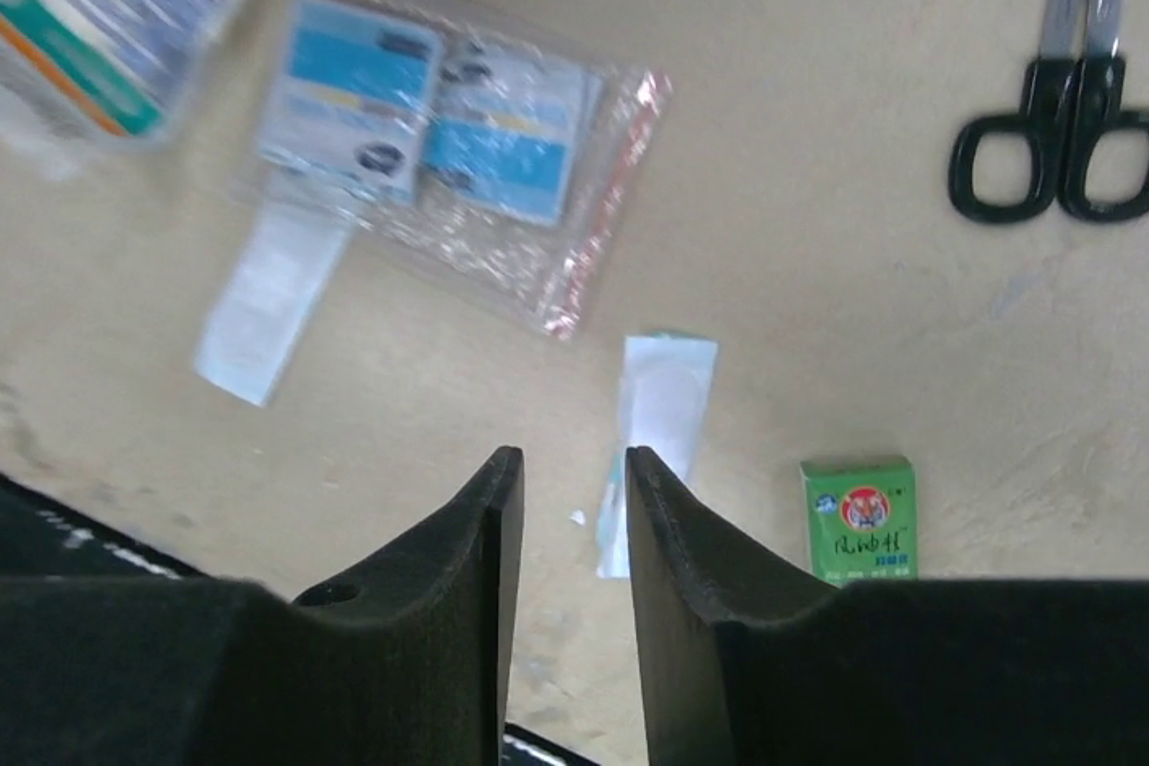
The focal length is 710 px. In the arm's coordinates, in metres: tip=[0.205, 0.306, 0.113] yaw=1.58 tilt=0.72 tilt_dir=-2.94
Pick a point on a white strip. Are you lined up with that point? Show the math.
White strip: pixel (662, 401)
Spot straight below the gripper: (623, 377)
Error right in the image ~ 0.014 m
Error up in the image ~ -0.008 m
Image right, in the arm's axes = (cos(yaw), sin(yaw)) = (cos(1.58), sin(1.58)) = (-0.009, 1.000)
Image up, in the arm's axes = (-sin(yaw), cos(yaw)) = (-1.000, -0.009)
Move = error right * image right + error up * image up = 0.014 * (-0.009, 1.000) + (-0.008) * (-1.000, -0.009) = (0.008, 0.014) m
New position = tip + move = (0.205, 0.306) + (0.008, 0.014) = (0.213, 0.320) m
Distance to move = sqrt(0.008**2 + 0.014**2) = 0.016 m
Lined up (within 0.02 m)? 0.016 < 0.02, so yes
